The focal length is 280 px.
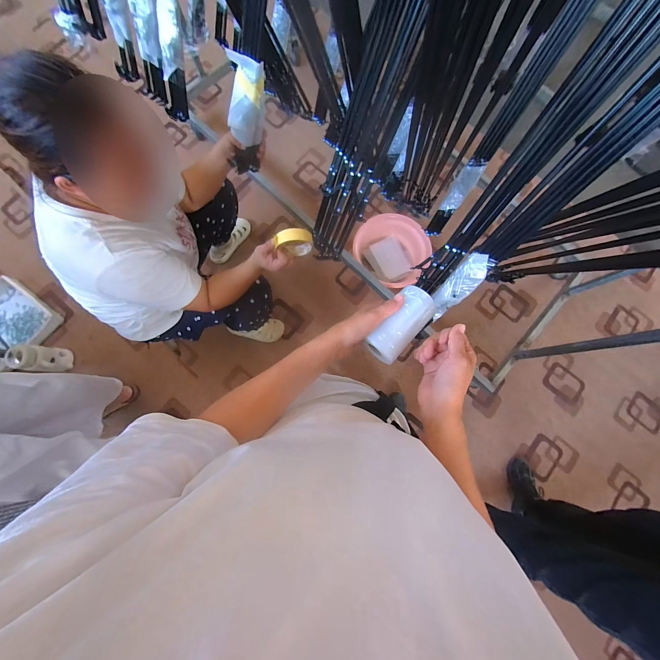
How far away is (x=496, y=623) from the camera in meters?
0.152

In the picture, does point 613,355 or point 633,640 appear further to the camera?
point 613,355

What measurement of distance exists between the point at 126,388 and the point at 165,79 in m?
1.092

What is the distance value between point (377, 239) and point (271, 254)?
0.868 meters

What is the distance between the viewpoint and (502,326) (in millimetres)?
1427

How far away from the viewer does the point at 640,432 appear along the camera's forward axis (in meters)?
1.365

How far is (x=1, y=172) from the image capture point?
52.43 inches

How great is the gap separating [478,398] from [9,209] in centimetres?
235.4

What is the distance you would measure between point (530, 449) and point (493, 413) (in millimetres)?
224

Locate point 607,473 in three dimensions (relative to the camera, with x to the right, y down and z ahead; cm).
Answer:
(127.7, 66.0, 130.5)

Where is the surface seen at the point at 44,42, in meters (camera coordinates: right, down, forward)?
(-1.424, -1.431, 1.414)

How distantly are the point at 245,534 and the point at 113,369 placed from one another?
55.75 inches

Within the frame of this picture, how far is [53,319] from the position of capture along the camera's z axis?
125.0cm

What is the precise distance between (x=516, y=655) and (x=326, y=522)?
0.366 ft

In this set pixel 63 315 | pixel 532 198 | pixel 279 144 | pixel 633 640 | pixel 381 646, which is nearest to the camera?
pixel 381 646

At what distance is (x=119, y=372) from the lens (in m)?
1.243

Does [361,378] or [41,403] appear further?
[361,378]

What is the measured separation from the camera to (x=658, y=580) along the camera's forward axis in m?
0.720

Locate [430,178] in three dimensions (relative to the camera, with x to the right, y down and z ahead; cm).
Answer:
(29.6, -44.5, 83.5)

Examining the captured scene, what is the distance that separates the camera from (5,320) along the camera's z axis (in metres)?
1.231

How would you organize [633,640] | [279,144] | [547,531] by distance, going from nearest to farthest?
1. [633,640]
2. [547,531]
3. [279,144]

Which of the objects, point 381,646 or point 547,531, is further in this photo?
point 547,531

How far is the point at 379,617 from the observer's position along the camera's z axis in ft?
0.477
